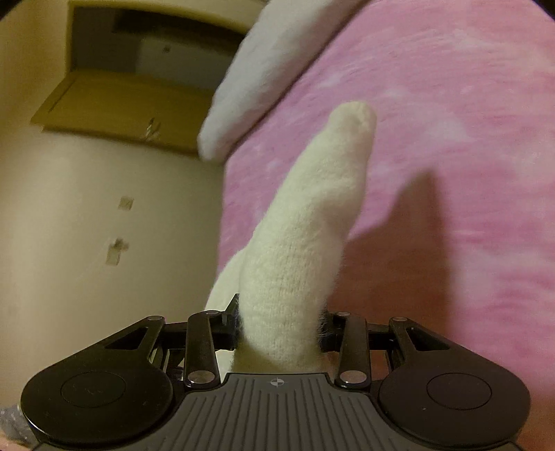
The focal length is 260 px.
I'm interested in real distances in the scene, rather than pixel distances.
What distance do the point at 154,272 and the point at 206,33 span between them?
103.34 inches

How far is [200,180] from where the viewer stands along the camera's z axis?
1.89 meters

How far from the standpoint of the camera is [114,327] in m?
1.27

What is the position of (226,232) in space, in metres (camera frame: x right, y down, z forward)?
(-0.170, -0.026, 0.850)

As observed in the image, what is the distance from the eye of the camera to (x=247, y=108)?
0.70m

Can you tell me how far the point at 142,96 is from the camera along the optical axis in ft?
5.66

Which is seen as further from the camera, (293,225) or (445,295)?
(445,295)

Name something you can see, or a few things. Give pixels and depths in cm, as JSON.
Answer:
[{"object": "spread", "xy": [451, 139], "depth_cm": 21.6}, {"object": "knit", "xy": [312, 215], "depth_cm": 10.5}]

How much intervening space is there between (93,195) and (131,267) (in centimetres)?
60.1

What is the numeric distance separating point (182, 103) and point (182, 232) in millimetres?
1154

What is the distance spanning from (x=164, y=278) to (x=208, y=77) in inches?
100.75

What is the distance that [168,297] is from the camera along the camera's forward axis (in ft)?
4.94

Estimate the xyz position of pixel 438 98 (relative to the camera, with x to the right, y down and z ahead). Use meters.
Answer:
(0.191, -0.170, 0.230)

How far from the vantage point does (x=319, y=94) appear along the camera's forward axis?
0.47m

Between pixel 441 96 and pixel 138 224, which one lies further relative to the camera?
pixel 138 224

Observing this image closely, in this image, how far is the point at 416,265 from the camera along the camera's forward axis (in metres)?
0.24

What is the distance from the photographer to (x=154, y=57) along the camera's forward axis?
2265mm

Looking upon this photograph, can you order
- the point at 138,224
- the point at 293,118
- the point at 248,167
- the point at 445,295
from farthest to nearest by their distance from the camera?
the point at 138,224 → the point at 248,167 → the point at 293,118 → the point at 445,295
